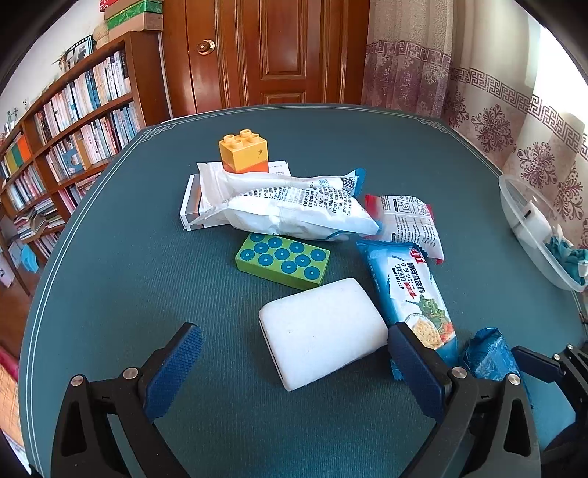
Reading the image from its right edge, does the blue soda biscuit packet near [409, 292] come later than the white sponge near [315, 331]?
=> No
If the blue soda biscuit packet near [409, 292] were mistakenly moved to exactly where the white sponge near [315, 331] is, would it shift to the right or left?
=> Left
